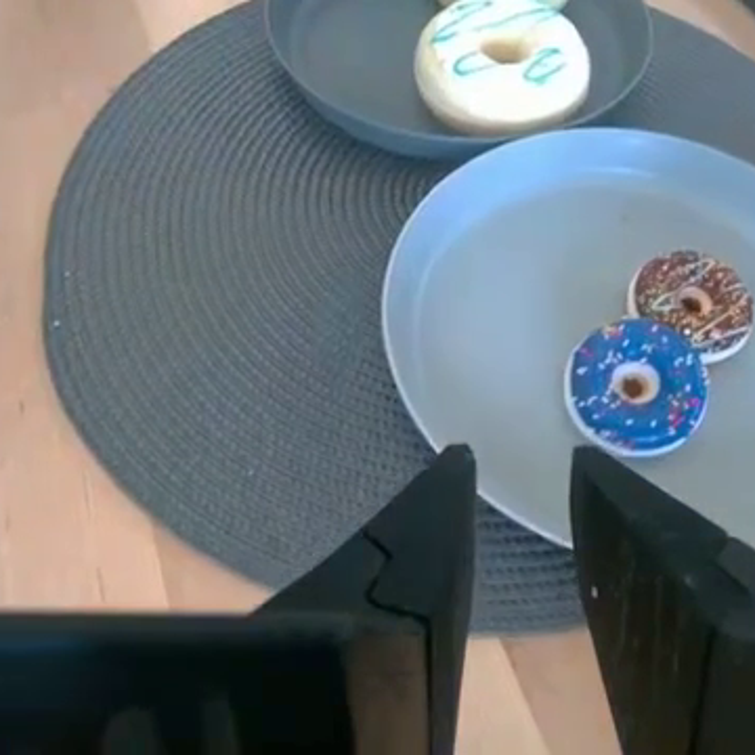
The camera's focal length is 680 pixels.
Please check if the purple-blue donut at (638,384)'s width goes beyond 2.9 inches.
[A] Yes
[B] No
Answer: B
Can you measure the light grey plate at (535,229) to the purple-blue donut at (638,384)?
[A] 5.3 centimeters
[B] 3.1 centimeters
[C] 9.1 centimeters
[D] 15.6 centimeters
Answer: C
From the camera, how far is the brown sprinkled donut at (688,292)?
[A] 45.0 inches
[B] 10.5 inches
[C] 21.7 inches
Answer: B
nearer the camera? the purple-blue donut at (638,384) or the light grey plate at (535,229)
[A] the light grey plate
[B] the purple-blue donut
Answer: B
